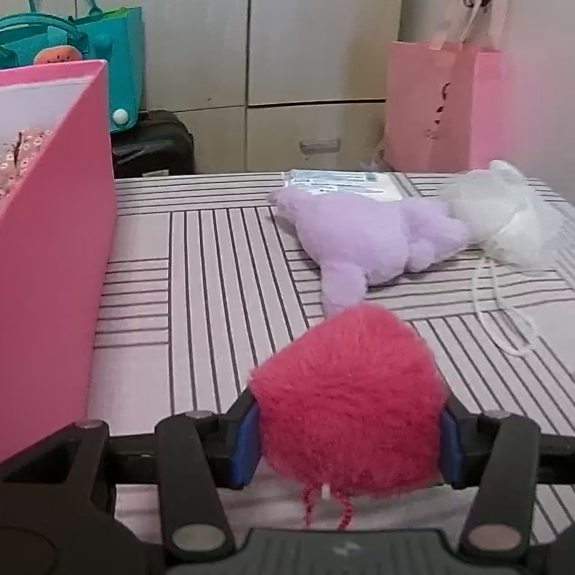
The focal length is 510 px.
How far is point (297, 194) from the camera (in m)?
0.32
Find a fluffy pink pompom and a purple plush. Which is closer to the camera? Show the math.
Fluffy pink pompom: pixel (350, 401), depth ≈ 13.0 cm
Purple plush: pixel (361, 242), depth ≈ 27.4 cm
Comparison: 13.0 < 27.4
Answer: fluffy pink pompom
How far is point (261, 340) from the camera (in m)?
0.25
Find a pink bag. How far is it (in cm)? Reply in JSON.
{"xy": [447, 105], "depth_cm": 80.7}
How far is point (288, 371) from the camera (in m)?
0.14
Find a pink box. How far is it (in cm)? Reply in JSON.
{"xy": [1, 376], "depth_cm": 10.3}
